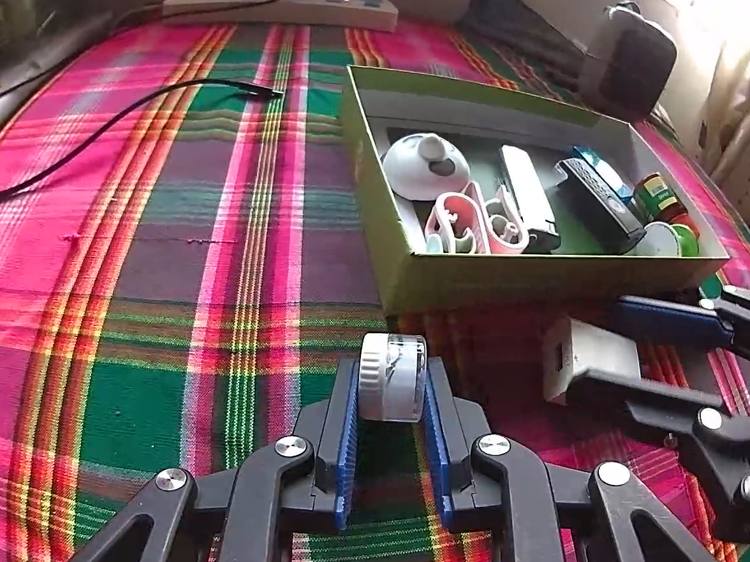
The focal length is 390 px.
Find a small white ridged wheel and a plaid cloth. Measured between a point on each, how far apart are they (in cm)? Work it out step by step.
Small white ridged wheel: pixel (392, 376), depth ≈ 10.7 cm
Plaid cloth: pixel (132, 281), depth ≈ 13.3 cm
Offset in the image plane ≈ 10.5 cm
Depth offset = 13.3 - 10.7 = 2.6 cm
Distance = √(offset in the image plane² + depth offset²) = √(10.5² + 2.6²) = 10.8 cm
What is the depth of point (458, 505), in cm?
6.7
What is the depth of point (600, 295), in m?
0.18
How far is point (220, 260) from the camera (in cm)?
14.9
